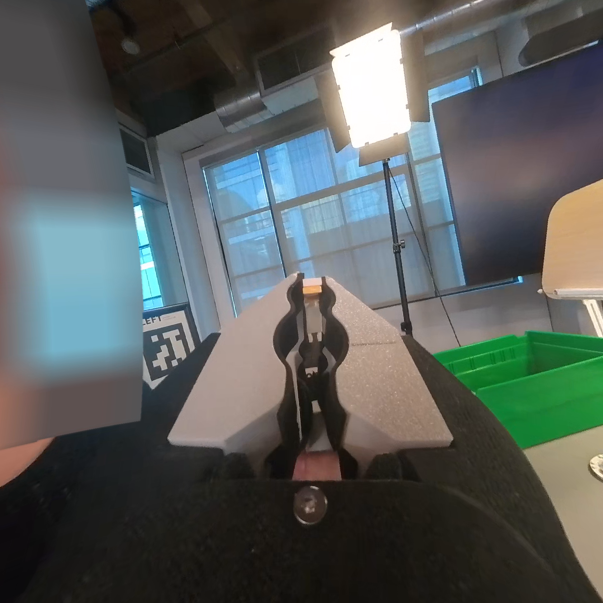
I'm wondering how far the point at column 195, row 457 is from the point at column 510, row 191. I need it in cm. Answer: 179.1 centimetres
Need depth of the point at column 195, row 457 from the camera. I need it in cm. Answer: 6.2 centimetres
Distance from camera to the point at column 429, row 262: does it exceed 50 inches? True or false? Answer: true
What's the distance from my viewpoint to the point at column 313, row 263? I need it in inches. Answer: 126.7 inches
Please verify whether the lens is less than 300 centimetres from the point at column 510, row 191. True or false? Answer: true
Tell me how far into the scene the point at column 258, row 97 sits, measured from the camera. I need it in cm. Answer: 241.7 centimetres
